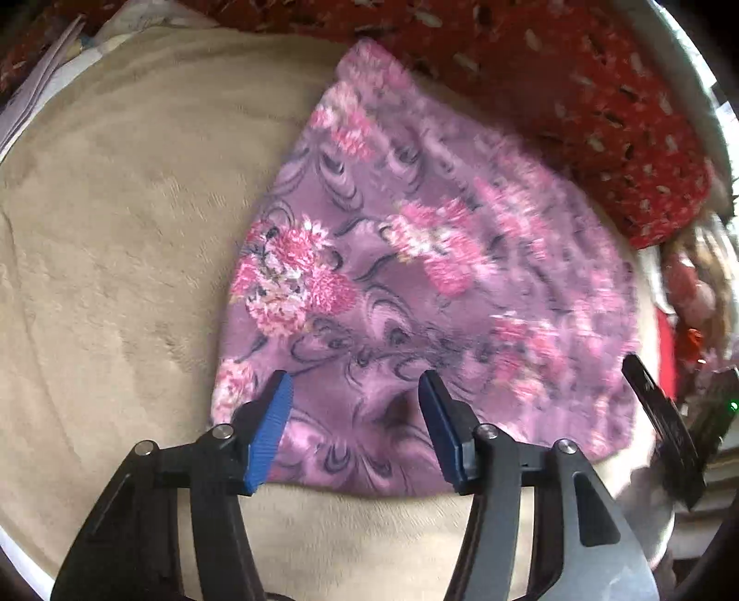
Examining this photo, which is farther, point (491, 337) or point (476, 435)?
point (491, 337)

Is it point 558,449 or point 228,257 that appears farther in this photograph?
point 228,257

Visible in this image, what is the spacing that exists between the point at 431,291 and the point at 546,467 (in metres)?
0.090

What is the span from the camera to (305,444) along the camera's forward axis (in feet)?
0.317

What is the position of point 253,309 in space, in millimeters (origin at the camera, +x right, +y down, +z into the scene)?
(-41, 1, 101)

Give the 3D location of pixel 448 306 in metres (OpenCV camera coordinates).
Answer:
(0.041, 0.001, 0.130)

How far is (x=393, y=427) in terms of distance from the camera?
0.351 ft

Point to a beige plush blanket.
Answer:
[116,231]

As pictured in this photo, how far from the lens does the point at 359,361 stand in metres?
0.112

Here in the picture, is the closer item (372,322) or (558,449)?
(558,449)

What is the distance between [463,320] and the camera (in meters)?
0.131

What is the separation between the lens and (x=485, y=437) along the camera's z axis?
0.068 m

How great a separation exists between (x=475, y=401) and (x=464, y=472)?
0.064 meters

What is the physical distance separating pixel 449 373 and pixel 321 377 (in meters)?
0.057

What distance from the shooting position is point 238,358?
0.095 meters

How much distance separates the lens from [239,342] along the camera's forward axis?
0.097m

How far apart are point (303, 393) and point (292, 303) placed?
35 millimetres

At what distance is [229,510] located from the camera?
4.5 cm
